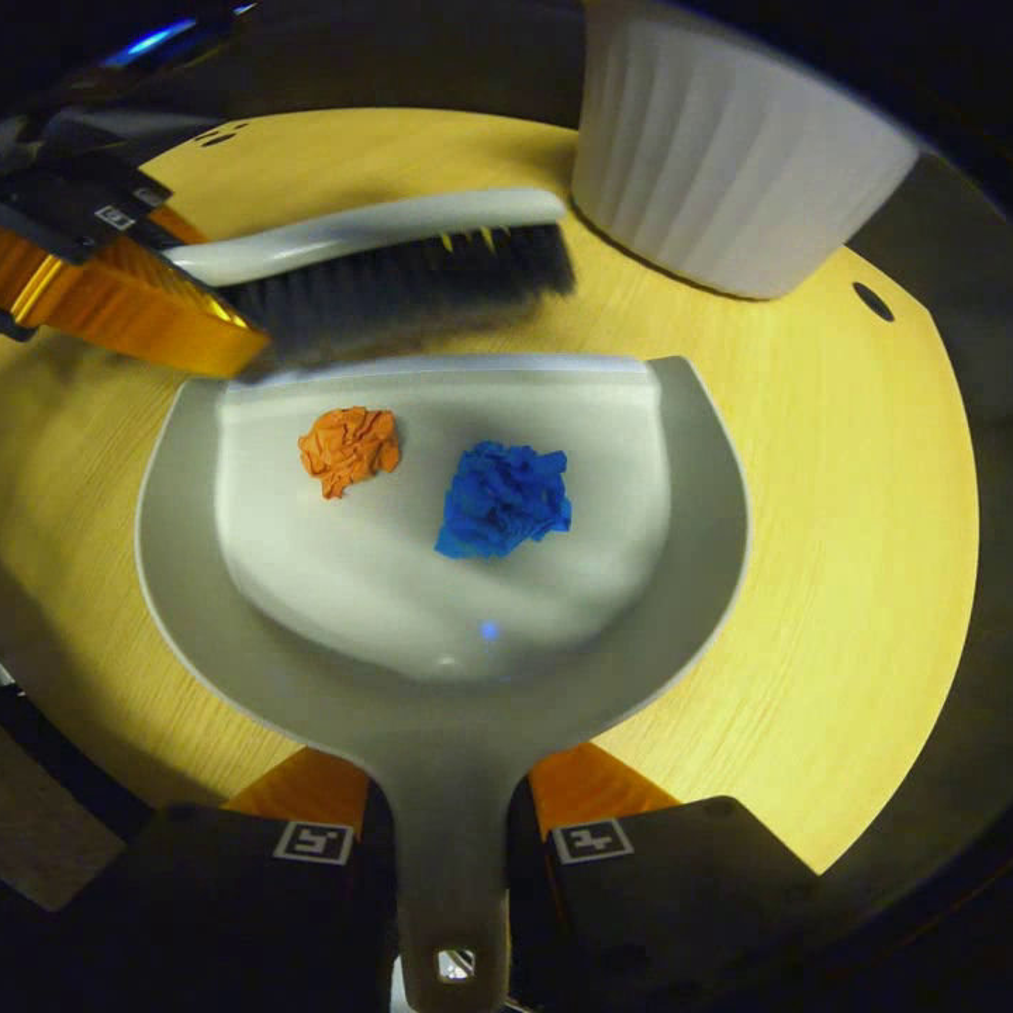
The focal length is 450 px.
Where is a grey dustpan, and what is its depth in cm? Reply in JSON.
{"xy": [443, 619], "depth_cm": 16.3}
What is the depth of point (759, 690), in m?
0.167
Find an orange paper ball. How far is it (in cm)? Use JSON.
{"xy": [349, 446], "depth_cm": 17.5}
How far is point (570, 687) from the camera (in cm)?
13.5
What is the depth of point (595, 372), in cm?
17.3
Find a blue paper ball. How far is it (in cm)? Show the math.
Location: (504, 497)
Edge pixels: (445, 499), (572, 504)
Size in the image = sqrt((572 - 445)^2 + (504 - 499)^2) = 127 px
Real size: about 4.8 cm
Distance from the camera = focal length * real size / size in the image = 450 * 4.8 / 127 = 17.0 cm
